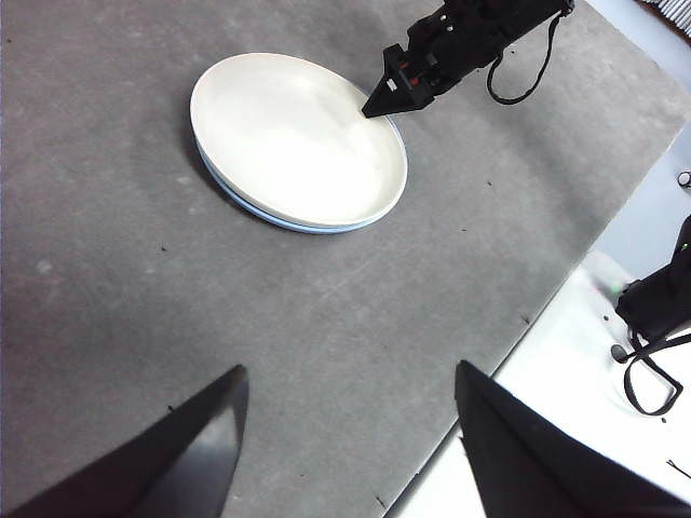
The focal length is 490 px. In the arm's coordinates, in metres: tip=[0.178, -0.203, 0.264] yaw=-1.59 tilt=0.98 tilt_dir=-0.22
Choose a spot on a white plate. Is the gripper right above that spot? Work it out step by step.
White plate: pixel (293, 140)
Going straight down, the gripper lands at: (248, 509)
Offset right in the image ≈ 0.005 m
Offset up in the image ≈ 0.316 m
Image right, in the arm's axes = (cos(yaw), sin(yaw)) = (cos(-1.59), sin(-1.59)) = (-0.019, -1.000)
Image up, in the arm's axes = (-sin(yaw), cos(yaw)) = (1.000, -0.019)
Move = offset right · image right + offset up · image up = 0.005 · (-0.019, -1.000) + 0.316 · (1.000, -0.019) = (0.316, -0.011) m
Target = tip + move = (0.178, -0.203) + (0.316, -0.011) = (0.494, -0.214) m
Length of the move = √(0.316² + (-0.011)²) = 0.316 m
Lined up (within 0.02 m)? 0.316 ≥ 0.02, so no
